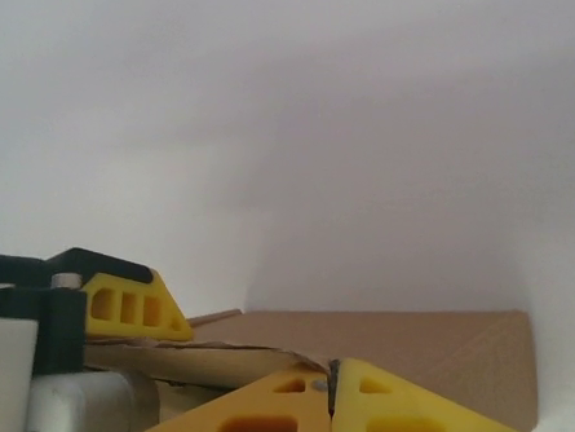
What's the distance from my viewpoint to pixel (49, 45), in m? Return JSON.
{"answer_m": 0.501}
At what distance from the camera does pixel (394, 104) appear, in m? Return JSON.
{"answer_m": 0.233}
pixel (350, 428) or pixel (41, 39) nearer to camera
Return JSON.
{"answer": "pixel (350, 428)"}
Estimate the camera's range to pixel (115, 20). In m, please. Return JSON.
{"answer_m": 0.421}
